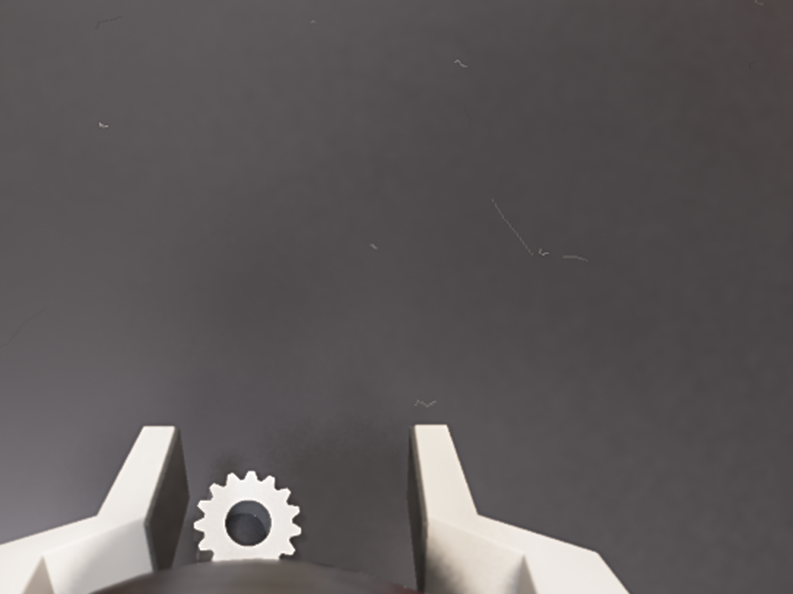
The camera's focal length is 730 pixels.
Measure how far the gear is from the gripper's fingertips. Answer in cm. Answer: 7.6
Right or left: which way to slide the gripper toward the point at x=703, y=377? Answer: right
Is the point at x=41, y=280 on the left or right of the gripper as seen in the photo? Answer: left
Given the gripper's current pointing direction, how far ahead of the fingertips is the point at x=41, y=280? Answer in cm. Answer: 11.0
how far forward must the claw go to be level with the point at x=703, y=377
Answer in cm. Answer: 12.7
